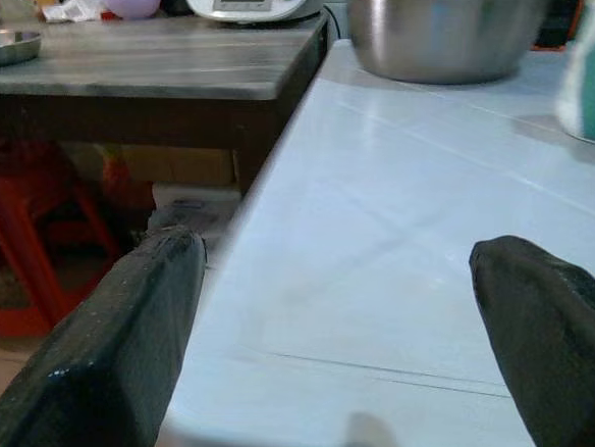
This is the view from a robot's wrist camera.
the point at x=548, y=354 depth estimate (cm) = 7.1
the point at x=281, y=299 → the point at x=162, y=186 length (cm) = 107.9
the point at x=115, y=3–the point at x=234, y=69 distance (cm) = 59.2
the point at x=162, y=186 distance from viewpoint (cm) = 119.1
depth at the point at x=281, y=299 (cm) = 19.0
depth order the point at x=103, y=289 vs the point at x=234, y=69 - farther = point at x=234, y=69
viewer distance to the point at x=115, y=3 (cm) = 95.3
